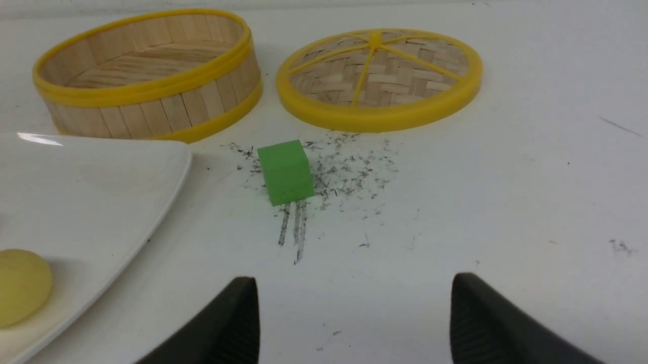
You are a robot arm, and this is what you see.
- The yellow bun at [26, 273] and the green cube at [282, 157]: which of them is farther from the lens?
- The green cube.
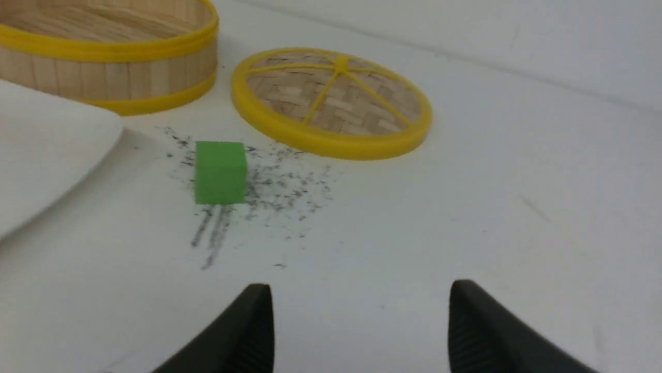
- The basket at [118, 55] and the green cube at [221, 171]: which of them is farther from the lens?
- The basket.
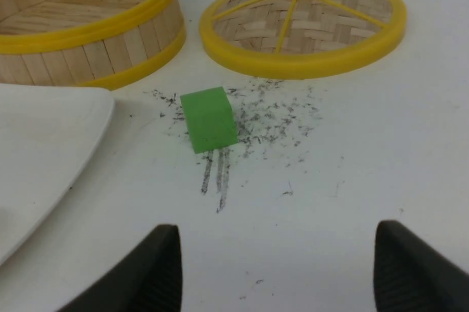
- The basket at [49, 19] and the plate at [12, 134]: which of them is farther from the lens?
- The basket.
